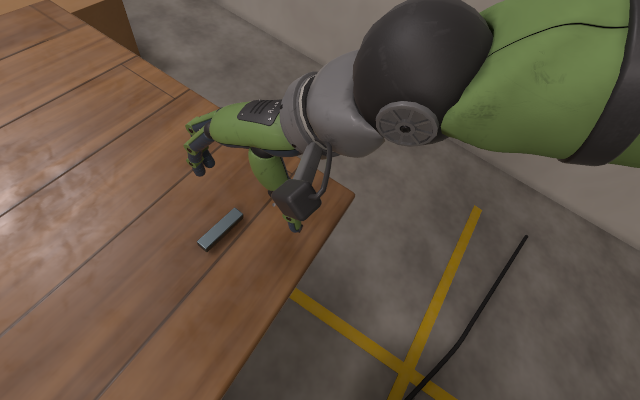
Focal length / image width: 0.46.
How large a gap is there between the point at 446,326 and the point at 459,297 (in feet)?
0.540

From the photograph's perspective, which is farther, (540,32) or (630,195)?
(630,195)

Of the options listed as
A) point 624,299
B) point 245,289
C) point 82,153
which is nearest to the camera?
point 245,289

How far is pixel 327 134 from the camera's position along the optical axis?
0.630ft

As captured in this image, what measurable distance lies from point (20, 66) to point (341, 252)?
47.21 inches

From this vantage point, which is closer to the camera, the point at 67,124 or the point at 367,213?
the point at 67,124

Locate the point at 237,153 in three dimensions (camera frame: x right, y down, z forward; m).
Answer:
(-0.153, -0.086, 0.562)

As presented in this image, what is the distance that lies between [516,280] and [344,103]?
1.759 meters

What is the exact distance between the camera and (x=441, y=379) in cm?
124.5

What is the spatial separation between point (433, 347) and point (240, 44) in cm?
209.5

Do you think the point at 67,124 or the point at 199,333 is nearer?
the point at 199,333

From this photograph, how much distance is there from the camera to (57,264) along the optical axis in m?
0.411

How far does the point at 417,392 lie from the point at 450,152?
137.0 cm

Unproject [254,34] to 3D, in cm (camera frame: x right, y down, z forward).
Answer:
(-45.8, -115.6, 211.9)

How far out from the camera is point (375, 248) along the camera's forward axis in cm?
148.2

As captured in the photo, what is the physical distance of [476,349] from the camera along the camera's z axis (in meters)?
1.337

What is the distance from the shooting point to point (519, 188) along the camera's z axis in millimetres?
1900

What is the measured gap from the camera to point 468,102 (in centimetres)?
13.9

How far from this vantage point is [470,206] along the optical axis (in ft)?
5.717

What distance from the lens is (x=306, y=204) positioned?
16.9cm

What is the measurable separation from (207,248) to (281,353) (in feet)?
2.922

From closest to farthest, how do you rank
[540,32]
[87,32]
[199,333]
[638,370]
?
[540,32] → [199,333] → [87,32] → [638,370]

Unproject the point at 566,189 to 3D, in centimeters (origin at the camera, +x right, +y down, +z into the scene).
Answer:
(147.6, -6.3, 181.6)
